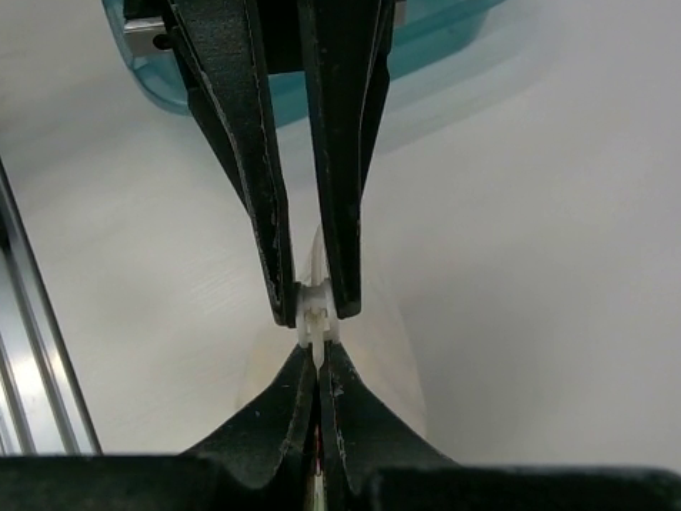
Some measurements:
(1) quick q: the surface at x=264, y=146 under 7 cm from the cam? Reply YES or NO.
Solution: NO
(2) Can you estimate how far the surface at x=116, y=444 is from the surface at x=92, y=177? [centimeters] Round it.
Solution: about 24 cm
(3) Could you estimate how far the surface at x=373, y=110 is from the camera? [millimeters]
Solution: about 126 mm
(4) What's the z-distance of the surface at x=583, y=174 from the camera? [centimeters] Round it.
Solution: about 49 cm
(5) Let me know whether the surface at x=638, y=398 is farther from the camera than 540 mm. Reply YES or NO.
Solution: NO
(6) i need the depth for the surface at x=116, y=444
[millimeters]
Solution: about 408 mm
